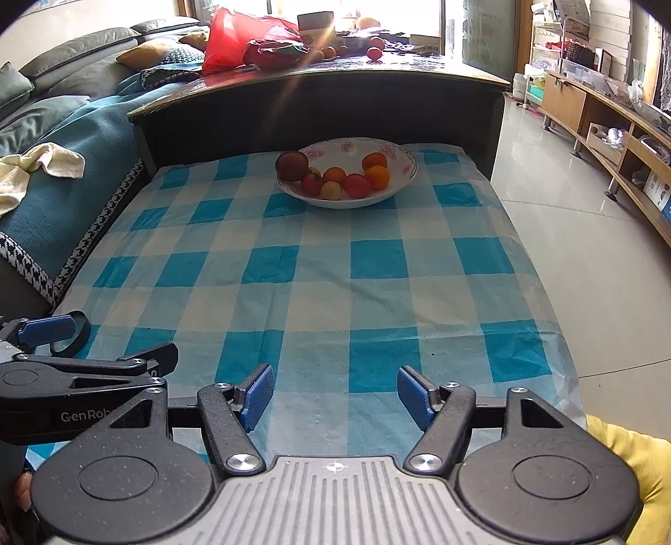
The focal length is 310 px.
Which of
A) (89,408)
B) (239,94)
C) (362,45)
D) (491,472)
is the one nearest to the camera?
(491,472)

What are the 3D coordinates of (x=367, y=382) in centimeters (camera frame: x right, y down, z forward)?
(2.3, 6.3, 22.0)

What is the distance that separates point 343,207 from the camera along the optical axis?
1.103 ft

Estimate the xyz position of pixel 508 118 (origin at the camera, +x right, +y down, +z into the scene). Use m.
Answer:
(1.063, -1.095, 1.465)

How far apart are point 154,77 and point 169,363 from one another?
84.5 cm

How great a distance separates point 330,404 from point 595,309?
2.267ft

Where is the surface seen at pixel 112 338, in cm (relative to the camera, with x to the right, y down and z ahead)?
(-23.3, 4.4, 26.2)

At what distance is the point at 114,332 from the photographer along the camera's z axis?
10.54 inches

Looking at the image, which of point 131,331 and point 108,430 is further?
point 131,331

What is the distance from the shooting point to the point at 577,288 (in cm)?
58.0

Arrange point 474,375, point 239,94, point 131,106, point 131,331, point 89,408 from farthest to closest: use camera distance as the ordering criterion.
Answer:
1. point 131,106
2. point 239,94
3. point 131,331
4. point 474,375
5. point 89,408

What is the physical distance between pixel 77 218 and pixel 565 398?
1.983 feet

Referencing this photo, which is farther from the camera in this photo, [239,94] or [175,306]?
[239,94]

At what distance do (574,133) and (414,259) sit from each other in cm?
149.6

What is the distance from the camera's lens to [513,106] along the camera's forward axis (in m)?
1.669

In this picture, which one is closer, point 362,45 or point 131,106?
point 131,106

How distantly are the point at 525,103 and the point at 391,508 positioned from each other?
8.267 ft

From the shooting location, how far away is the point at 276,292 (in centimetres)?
28.7

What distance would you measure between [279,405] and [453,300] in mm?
168

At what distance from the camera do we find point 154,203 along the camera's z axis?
42.4cm

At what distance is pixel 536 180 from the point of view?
36.13 inches

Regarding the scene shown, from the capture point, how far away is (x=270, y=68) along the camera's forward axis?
41.0 centimetres

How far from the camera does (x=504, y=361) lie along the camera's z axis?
0.213 m
